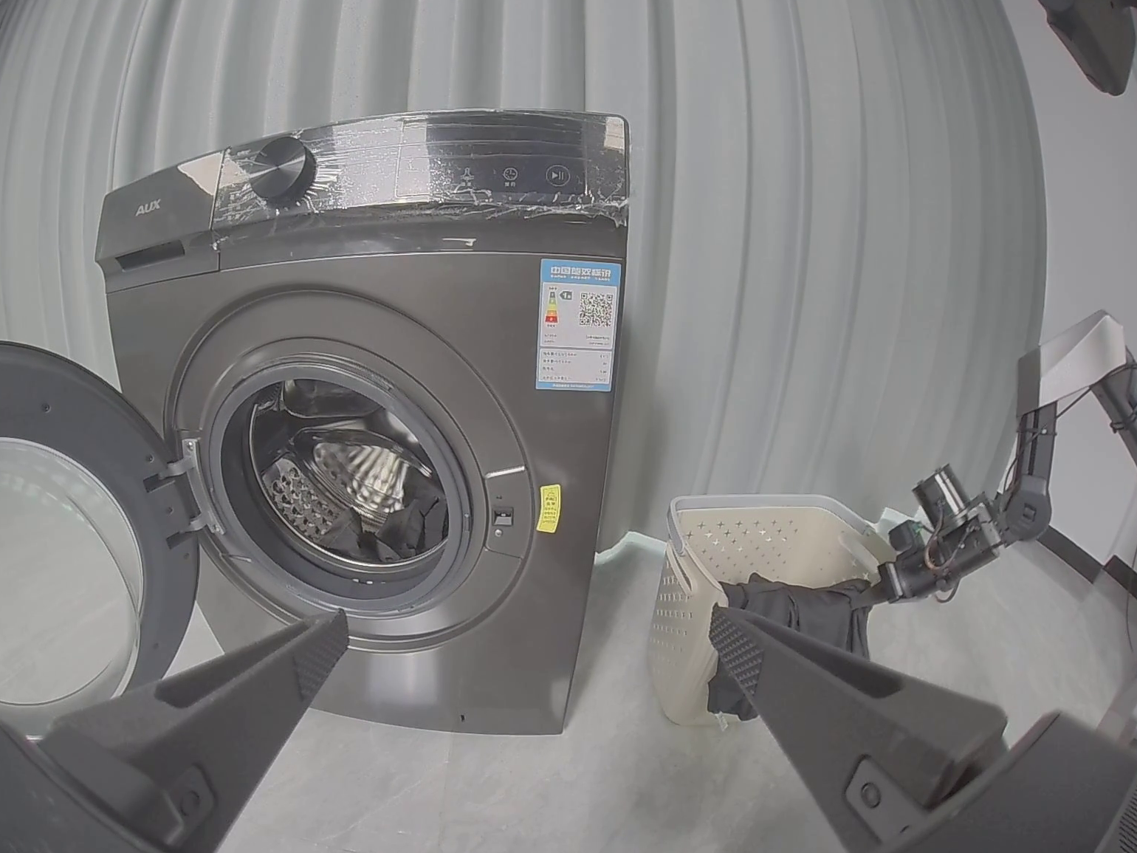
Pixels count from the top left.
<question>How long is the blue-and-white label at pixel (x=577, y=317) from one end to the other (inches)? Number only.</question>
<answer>4.3</answer>
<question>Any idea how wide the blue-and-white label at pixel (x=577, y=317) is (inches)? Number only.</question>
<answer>2.6</answer>
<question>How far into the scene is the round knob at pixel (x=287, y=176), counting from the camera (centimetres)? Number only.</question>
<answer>25.7</answer>
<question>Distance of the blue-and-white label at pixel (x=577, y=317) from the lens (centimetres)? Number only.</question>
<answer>31.3</answer>
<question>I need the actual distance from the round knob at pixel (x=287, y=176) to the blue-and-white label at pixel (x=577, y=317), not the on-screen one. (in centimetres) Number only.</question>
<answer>27.6</answer>
